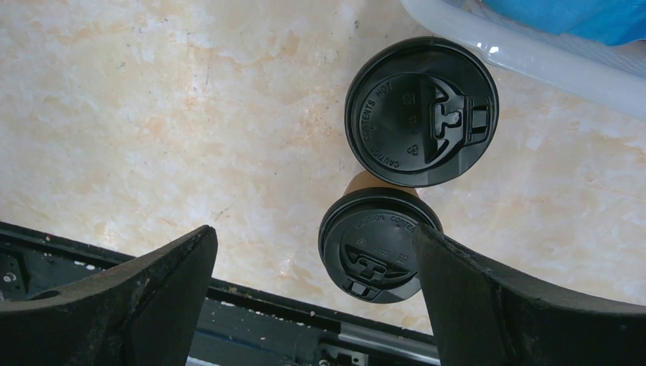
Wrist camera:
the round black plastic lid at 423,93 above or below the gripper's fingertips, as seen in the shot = above
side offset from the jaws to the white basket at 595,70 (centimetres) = right: 13.8
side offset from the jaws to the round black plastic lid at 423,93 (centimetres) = right: 5.9
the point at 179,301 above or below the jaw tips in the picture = below
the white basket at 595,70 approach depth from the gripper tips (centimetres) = 6.6
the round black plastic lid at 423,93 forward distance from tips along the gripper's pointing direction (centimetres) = 7.5
